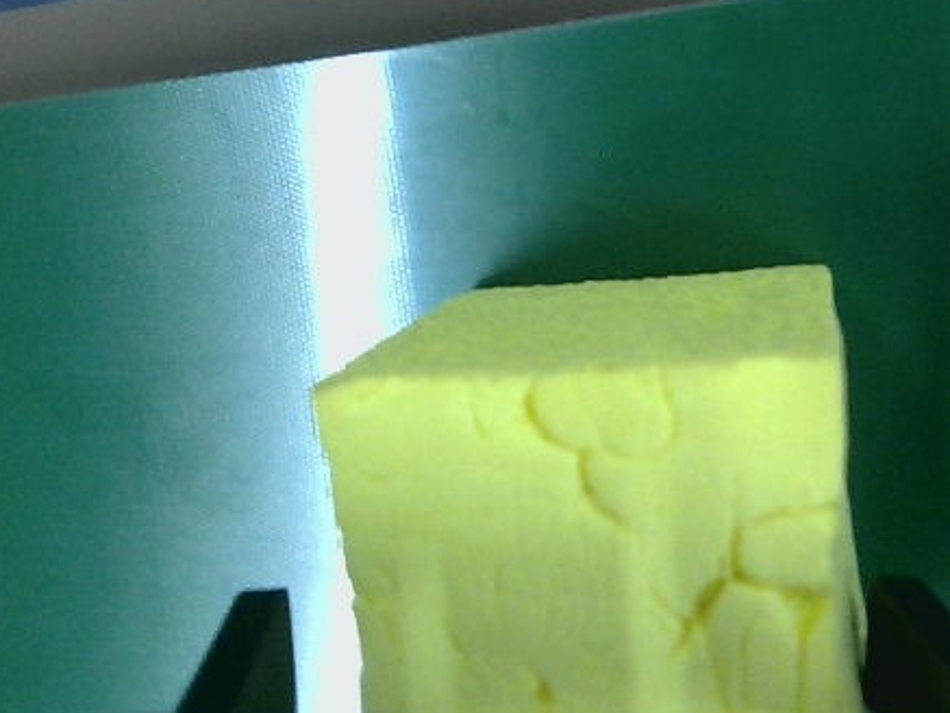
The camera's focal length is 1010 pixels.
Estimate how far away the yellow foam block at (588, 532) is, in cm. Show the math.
True size ≈ 5.5 cm
Opposite edges: (347, 548), (846, 516)
Size in pixels = sqrt((846 - 347)^2 + (548 - 516)^2) = 500 px
Distance = focal length * true size / size in pixels = 1010 * 5.5 / 500 = 11.1 cm
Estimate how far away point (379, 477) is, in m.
0.11
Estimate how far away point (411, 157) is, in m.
0.17
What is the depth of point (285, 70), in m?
0.17
